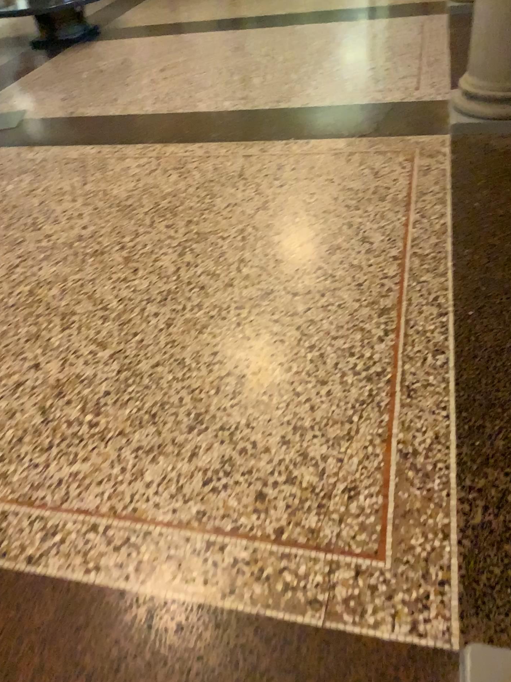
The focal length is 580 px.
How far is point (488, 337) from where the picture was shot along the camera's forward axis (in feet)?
6.37

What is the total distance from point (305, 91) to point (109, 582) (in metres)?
3.65

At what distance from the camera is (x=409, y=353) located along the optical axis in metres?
1.96

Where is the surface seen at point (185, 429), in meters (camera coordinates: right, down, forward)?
(-0.22, 0.28, 1.82)

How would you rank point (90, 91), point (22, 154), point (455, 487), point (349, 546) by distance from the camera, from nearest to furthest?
point (349, 546)
point (455, 487)
point (22, 154)
point (90, 91)

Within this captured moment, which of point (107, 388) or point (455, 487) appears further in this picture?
point (107, 388)

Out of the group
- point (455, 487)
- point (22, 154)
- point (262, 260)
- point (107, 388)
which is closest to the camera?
point (455, 487)

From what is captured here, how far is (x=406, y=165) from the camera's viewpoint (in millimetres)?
3035

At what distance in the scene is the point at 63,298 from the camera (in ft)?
8.07

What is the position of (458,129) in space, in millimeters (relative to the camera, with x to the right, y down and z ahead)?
(1157, -1203, 3284)

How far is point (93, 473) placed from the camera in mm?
1732

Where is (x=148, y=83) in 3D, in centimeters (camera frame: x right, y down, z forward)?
(-90, -214, 478)

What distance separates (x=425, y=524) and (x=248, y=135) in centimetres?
284

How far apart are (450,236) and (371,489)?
1341mm

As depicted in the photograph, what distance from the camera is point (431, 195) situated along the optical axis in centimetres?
276

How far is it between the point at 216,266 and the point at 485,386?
1.23 metres

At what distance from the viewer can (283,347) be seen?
2054 millimetres

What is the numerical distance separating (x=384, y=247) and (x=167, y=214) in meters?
1.13

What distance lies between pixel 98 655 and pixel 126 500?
42 centimetres

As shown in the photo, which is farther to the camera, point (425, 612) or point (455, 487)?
point (455, 487)

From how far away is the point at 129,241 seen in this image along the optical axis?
2765mm

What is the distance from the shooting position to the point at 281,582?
1.41m
